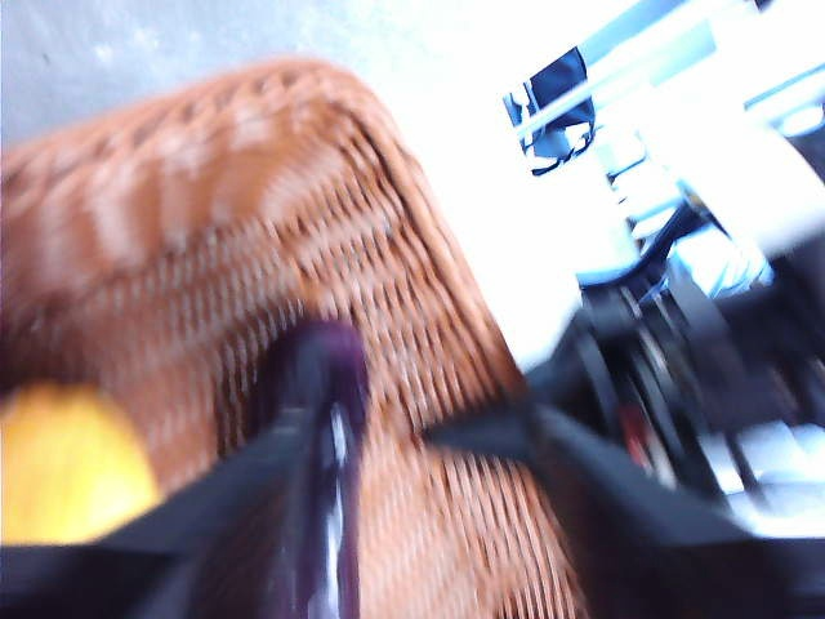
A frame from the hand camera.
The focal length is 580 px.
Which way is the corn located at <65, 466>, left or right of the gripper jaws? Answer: left
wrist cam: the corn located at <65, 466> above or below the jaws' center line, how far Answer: down 3.5 centimetres
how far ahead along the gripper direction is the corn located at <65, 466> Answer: 3.6 centimetres
